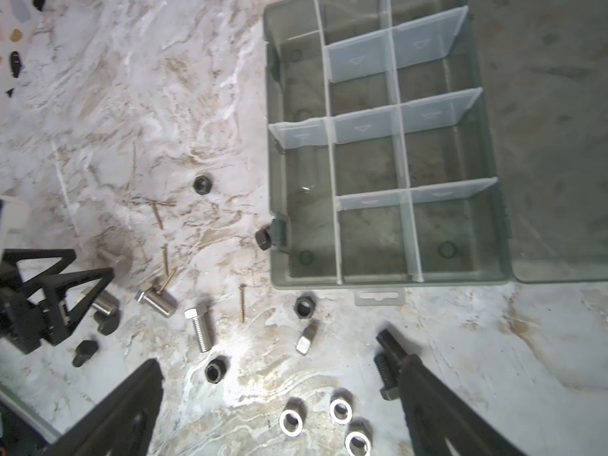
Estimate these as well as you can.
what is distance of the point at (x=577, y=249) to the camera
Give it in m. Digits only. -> 0.246
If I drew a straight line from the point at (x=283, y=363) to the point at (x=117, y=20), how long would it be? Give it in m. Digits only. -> 0.566
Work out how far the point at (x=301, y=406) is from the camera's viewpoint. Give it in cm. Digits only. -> 27.3
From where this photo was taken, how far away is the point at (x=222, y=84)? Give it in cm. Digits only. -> 34.4
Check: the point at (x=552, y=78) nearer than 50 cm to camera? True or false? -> true
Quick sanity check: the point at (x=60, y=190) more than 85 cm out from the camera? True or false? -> false
